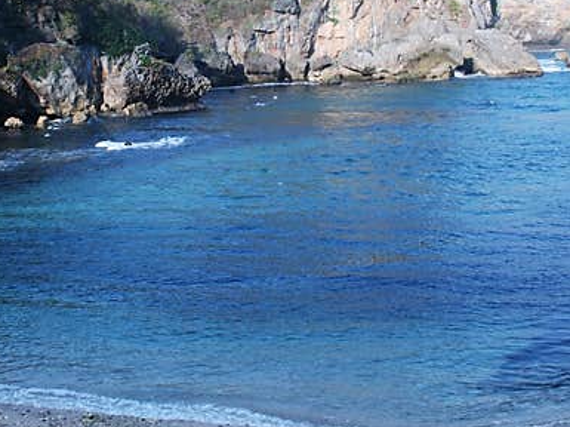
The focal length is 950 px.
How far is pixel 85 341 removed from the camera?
16261 mm

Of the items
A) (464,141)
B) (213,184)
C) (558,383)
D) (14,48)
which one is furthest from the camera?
(14,48)

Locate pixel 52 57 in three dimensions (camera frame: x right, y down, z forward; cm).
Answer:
(-1340, -900, 5373)

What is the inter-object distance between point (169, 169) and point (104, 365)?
67.6ft

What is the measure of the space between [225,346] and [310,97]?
51.3 metres

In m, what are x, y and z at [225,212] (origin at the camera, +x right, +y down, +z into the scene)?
(-1.71, -0.03, 27.38)

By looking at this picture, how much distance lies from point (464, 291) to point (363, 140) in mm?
24495

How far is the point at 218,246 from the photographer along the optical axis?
2315cm

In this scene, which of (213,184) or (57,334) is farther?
(213,184)

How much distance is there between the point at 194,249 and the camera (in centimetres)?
2283

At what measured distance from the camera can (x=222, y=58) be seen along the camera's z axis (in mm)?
76557

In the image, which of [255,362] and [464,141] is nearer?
[255,362]

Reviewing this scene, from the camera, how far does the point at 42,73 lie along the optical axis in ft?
174

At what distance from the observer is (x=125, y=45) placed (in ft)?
208

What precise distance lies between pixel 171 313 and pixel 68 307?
205 centimetres

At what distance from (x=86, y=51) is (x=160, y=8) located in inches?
907

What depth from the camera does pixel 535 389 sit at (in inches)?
558

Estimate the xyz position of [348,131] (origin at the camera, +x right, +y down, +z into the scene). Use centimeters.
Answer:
(309, -404, 4681)

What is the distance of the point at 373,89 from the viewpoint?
70.4m

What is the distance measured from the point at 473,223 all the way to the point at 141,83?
35106 millimetres

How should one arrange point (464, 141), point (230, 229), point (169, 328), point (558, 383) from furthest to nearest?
point (464, 141)
point (230, 229)
point (169, 328)
point (558, 383)

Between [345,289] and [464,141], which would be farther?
[464,141]

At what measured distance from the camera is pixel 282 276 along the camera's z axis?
20.4 metres
